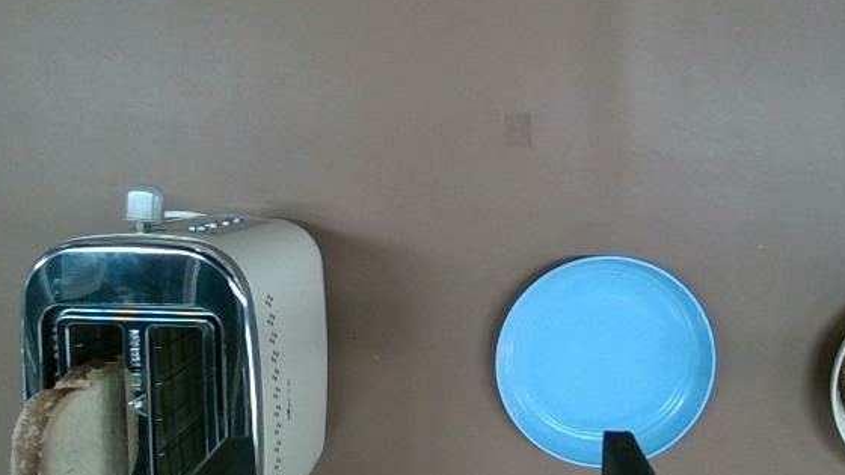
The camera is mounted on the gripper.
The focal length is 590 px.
(1) Hit the toaster from its left side, as seen in the image: would it move toward the picture's middle? Format: JSON
Solution: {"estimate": "yes"}
(2) If you swept your gaze across the photo from one side edge to the other, which edge, right or left, should you start from to reach the blue plate near x=605, y=349 as late as possible? Format: JSON
Solution: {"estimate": "left"}
(3) Suppose a robot drags the toaster a little to the left. Relative to the image, is that toward the centre or away from the centre? Format: JSON
Solution: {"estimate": "away from the centre"}
(4) To tow the blue plate near x=605, y=349 closer to the centre of the photo, which side of it should the rope be tied to, left or right? Format: JSON
Solution: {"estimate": "left"}
